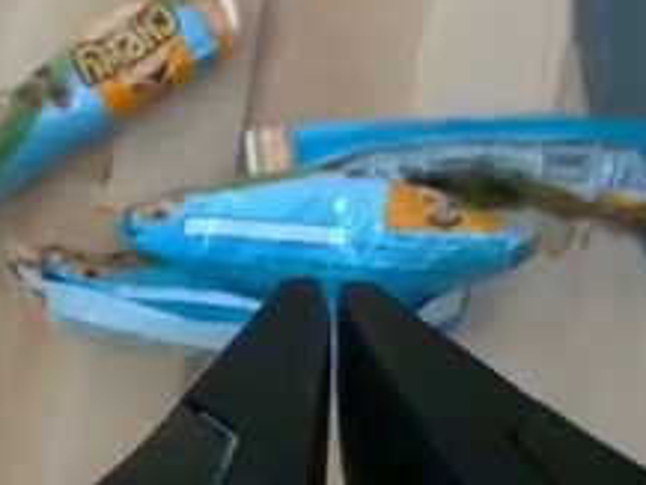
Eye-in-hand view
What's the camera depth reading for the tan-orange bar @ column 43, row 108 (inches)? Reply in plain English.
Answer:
The camera is 11.0 inches from the tan-orange bar @ column 43, row 108.
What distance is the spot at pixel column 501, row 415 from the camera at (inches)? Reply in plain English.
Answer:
3.0 inches or so.
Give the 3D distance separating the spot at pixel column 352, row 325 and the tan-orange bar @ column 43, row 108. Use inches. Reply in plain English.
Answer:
approx 8.2 inches
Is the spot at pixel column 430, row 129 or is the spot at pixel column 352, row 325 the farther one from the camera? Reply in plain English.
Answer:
Looks like the spot at pixel column 430, row 129.
